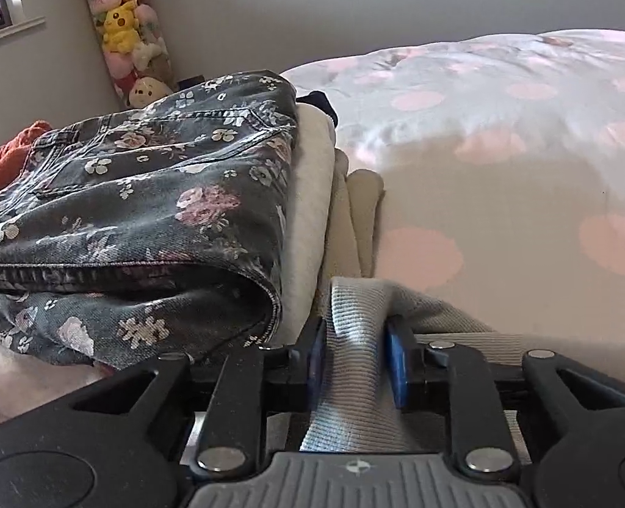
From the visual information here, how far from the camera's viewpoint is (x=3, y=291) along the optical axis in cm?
18.1

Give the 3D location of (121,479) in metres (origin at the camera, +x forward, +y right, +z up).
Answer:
(0.058, -0.029, -0.034)

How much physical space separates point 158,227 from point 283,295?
5.7 cm

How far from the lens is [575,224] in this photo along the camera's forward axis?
11.27 inches

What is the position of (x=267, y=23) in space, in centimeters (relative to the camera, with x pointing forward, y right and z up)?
(157.1, -18.6, 86.8)

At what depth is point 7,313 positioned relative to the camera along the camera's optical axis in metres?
0.164

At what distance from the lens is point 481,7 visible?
52.94 inches

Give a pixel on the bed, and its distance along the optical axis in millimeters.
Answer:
(599, 152), 352 millimeters

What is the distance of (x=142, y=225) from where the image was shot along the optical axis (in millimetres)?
171

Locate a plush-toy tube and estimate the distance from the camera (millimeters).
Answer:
[122, 0], 1429 millimeters

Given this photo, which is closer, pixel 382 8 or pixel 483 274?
pixel 483 274

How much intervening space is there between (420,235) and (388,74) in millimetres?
487

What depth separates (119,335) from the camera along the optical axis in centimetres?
14.5

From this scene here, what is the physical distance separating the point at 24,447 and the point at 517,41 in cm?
91.3

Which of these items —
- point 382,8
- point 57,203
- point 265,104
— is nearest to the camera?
point 57,203

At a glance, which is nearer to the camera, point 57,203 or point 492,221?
point 57,203

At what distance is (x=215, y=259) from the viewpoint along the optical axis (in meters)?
0.153

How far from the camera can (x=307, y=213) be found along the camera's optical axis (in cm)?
24.9
